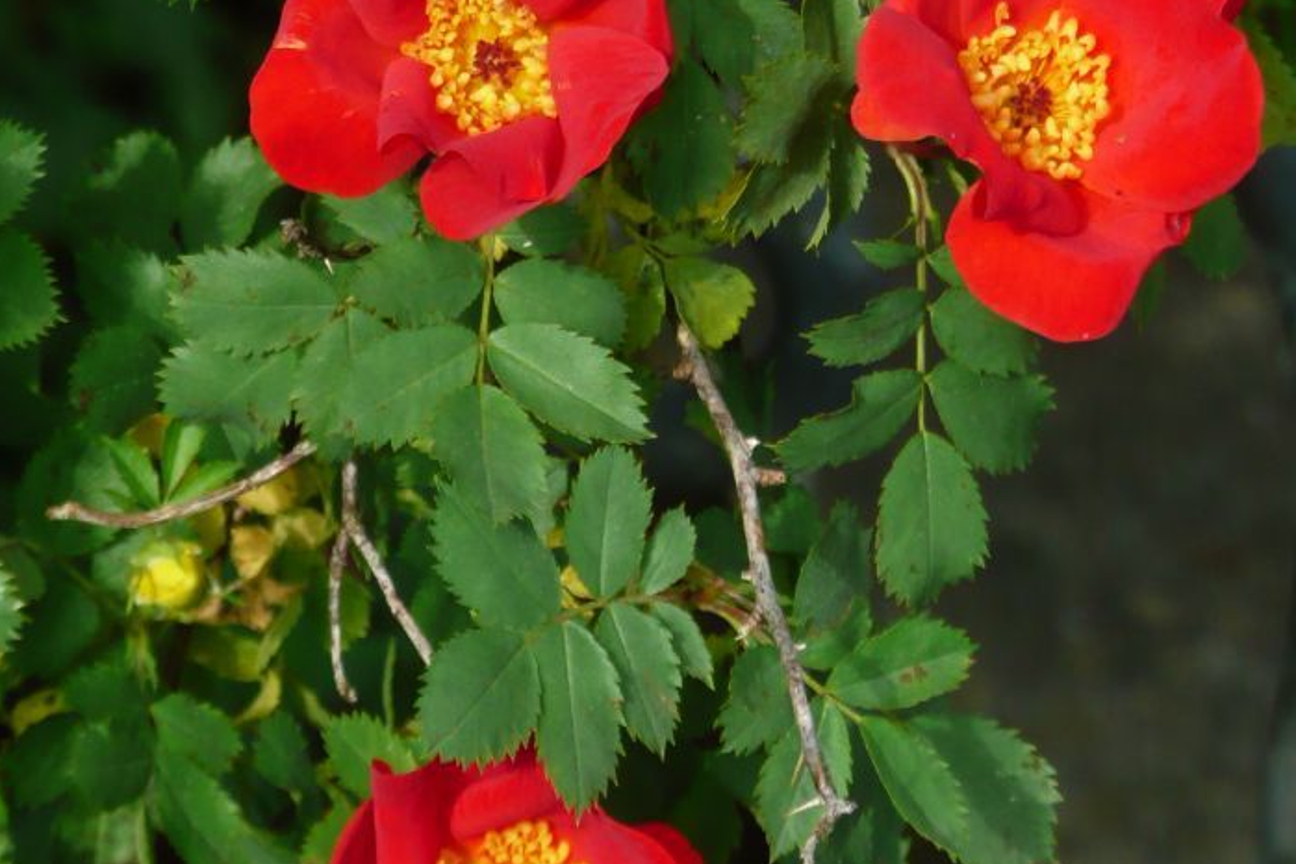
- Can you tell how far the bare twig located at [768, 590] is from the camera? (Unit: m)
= 0.381
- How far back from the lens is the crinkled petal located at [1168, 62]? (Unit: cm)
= 37.5
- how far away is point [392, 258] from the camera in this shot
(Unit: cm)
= 39.0
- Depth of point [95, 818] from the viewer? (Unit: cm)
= 44.5
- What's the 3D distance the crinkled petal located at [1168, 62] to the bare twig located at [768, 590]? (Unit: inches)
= 3.2
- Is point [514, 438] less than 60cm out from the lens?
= Yes
